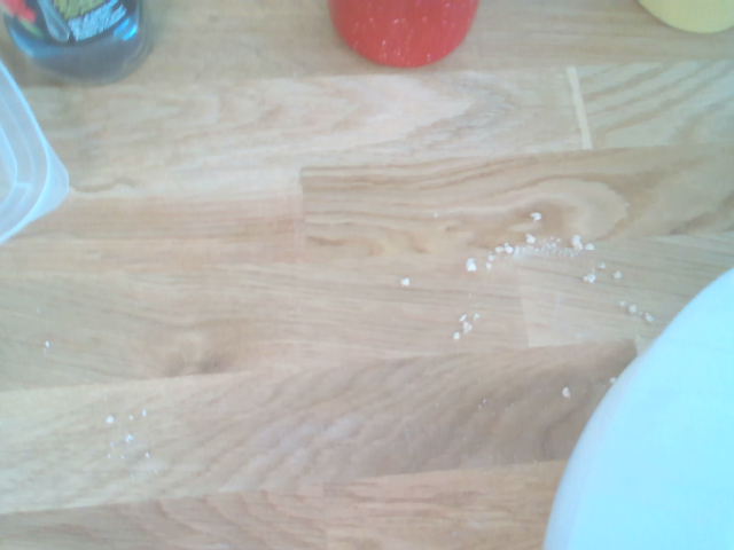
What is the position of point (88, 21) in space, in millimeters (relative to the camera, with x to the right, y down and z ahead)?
(-121, -108, 304)

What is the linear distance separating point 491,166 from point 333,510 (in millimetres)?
178

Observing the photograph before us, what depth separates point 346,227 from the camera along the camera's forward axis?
1.079 feet

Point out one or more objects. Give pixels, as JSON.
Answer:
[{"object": "white bowl", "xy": [660, 448]}]

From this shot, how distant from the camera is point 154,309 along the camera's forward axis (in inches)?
12.16

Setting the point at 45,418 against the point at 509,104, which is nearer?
the point at 45,418

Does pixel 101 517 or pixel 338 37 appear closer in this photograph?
pixel 101 517

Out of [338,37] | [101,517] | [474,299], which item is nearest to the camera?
[101,517]

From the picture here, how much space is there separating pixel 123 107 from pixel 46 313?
0.107m

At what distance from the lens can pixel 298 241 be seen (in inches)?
12.77

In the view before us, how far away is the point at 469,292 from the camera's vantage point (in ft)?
1.055

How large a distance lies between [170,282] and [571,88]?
8.87 inches

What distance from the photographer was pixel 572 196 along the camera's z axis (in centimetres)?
34.3

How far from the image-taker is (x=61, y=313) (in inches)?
12.05

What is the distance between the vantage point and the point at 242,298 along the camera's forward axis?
0.313 metres

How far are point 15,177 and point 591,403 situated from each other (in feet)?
0.901

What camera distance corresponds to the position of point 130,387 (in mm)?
298

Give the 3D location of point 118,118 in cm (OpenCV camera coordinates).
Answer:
(-12.2, -7.3, 34.0)
